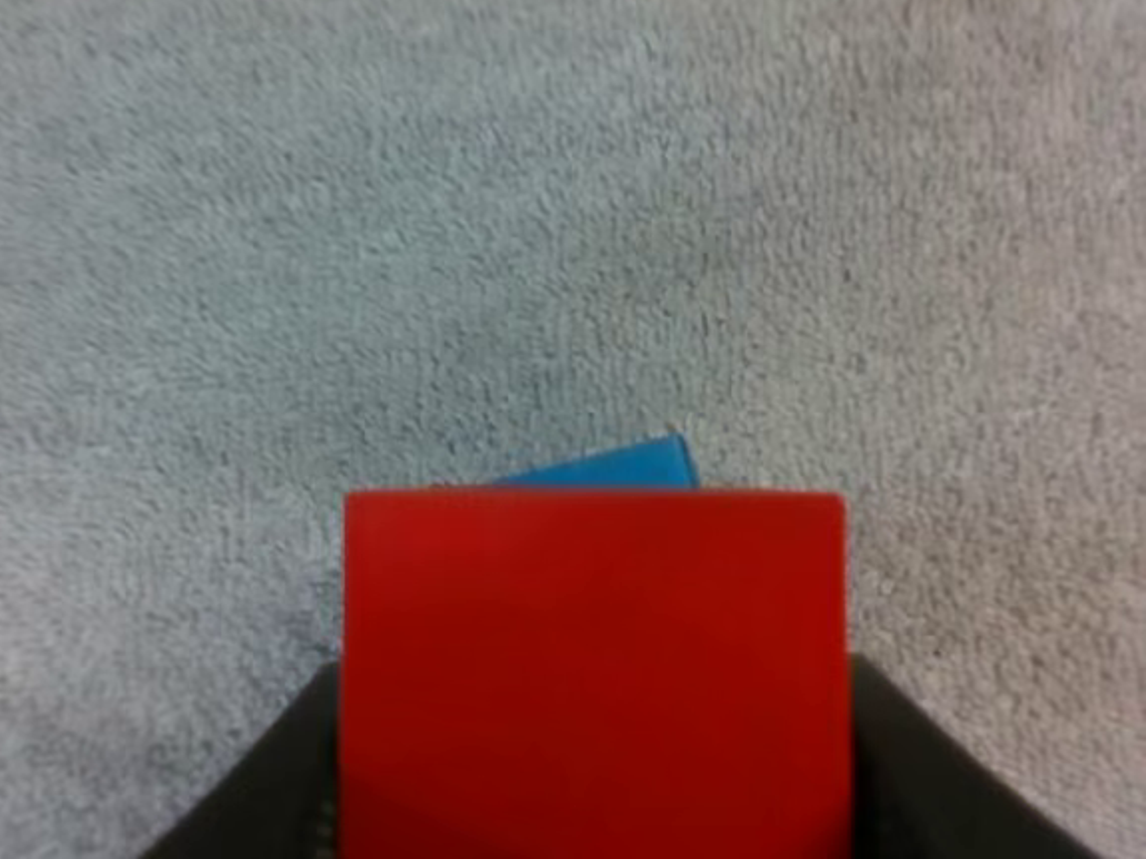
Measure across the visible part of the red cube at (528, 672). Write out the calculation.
Physical size ≈ 3.8 cm
Edge pixels: (341, 672), (848, 672)
Size in pixels = 848 − 341 = 507 px
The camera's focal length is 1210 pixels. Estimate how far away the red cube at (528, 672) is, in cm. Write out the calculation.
Depth = focal length × physical size / size in pixels = 1210 × 3.8 / 507 = 9.1 cm
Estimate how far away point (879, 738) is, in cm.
9.0
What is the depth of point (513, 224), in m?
0.211
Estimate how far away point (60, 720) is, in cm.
19.5
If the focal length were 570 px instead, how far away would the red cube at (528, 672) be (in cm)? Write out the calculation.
Depth = focal length × physical size / size in pixels = 570 × 3.8 / 507 = 4.3 cm
